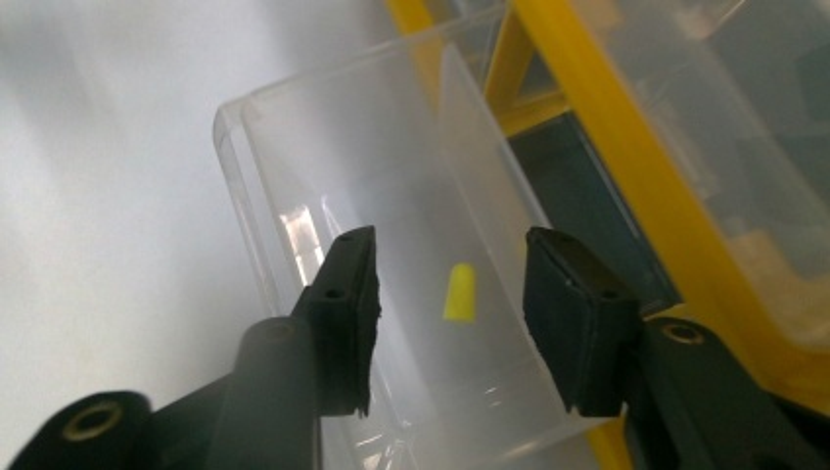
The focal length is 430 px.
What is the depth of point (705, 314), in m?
0.10
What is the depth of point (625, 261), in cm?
20.3
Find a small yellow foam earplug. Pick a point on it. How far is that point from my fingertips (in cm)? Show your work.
Where the fingertips would meet: at (448, 259), depth: about 11.2 cm
Small yellow foam earplug: at (459, 308), depth: about 17.8 cm
Forward = object depth - fingertip depth = 17.8 - 11.2 = 6.6 cm
Right of the fingertips: about 1.0 cm
Down from the fingertips: about 2.5 cm
Total distance = sqrt(forward^2 + right^2 + down^2) = sqrt(6.6^2 + 1.0^2 + 2.5^2) = 7.1 cm
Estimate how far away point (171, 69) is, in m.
0.25
